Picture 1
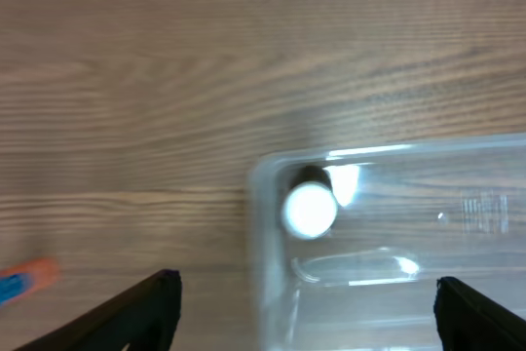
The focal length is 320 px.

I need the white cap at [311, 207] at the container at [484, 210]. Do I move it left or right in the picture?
right
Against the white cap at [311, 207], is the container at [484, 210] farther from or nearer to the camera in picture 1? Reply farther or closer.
farther
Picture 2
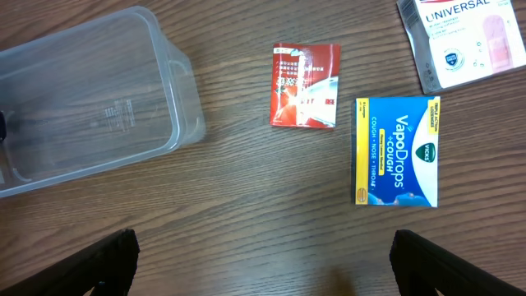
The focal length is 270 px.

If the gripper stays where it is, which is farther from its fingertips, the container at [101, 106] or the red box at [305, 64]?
container
